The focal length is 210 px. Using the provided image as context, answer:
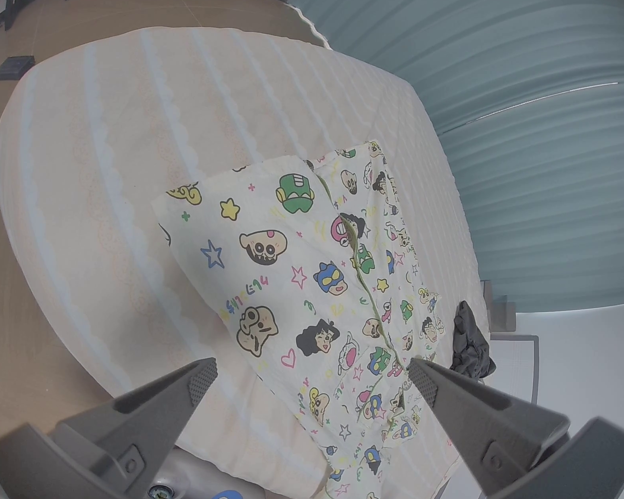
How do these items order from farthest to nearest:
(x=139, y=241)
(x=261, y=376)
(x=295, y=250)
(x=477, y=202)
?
1. (x=477, y=202)
2. (x=295, y=250)
3. (x=261, y=376)
4. (x=139, y=241)

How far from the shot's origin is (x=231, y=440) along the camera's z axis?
152 millimetres

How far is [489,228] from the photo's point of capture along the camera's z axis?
124.9cm

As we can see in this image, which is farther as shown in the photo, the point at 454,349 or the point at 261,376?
the point at 454,349

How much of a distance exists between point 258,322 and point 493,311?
216.4 cm

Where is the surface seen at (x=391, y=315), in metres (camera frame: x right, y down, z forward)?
(0.141, 0.116, 0.340)

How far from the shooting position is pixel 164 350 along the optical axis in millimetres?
138

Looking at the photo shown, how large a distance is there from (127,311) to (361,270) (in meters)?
0.286

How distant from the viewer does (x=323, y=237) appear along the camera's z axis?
10.31 inches

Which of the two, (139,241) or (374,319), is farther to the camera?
(374,319)

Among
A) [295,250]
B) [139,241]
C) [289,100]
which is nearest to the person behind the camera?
[139,241]

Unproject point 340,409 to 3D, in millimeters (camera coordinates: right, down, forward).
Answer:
(41, 226, 241)

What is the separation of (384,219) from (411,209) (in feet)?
0.604

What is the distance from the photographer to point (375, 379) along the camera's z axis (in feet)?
0.966

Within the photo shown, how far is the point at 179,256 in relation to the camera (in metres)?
0.159

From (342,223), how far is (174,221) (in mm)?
199

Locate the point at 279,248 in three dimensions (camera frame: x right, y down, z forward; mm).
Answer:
(-36, -1, 222)

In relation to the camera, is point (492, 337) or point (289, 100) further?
point (492, 337)

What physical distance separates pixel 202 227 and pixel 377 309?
0.881 ft

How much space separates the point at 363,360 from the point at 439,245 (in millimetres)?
505

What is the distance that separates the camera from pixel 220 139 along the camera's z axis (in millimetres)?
204

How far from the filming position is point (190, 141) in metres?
0.181

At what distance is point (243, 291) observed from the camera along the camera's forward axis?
18.8 centimetres
